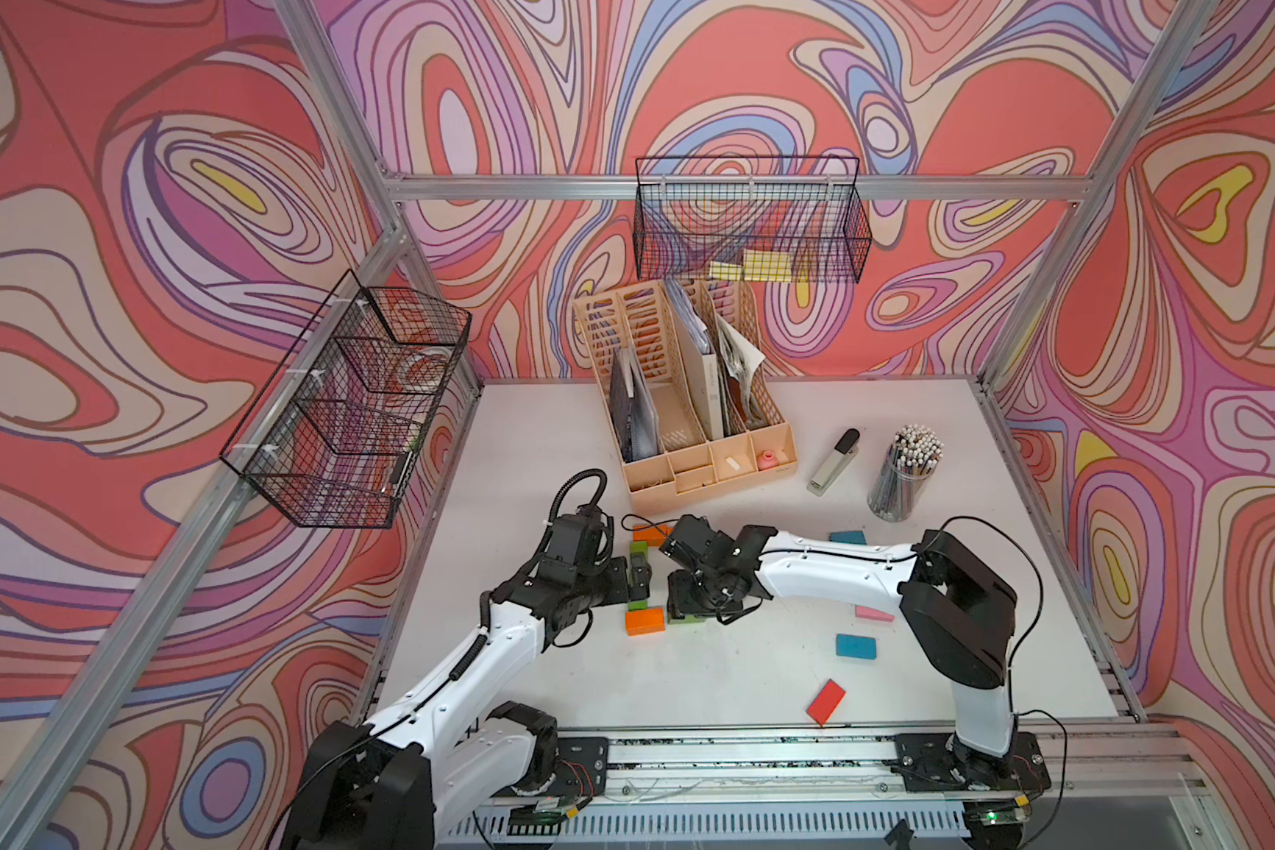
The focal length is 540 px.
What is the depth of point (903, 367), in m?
1.256
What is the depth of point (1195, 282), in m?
0.739
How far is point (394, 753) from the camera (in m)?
0.424
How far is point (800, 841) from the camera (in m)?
0.704
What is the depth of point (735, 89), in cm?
84.0
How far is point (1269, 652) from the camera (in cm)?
64.5
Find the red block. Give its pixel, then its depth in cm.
(828, 698), 80.5 cm
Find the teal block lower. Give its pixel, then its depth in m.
(863, 648), 0.851 m
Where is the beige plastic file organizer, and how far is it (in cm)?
(694, 405), 105.8 cm
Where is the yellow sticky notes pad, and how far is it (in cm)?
(770, 266), 84.1 cm
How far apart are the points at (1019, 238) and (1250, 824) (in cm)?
92.2
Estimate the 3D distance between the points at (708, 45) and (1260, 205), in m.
0.742
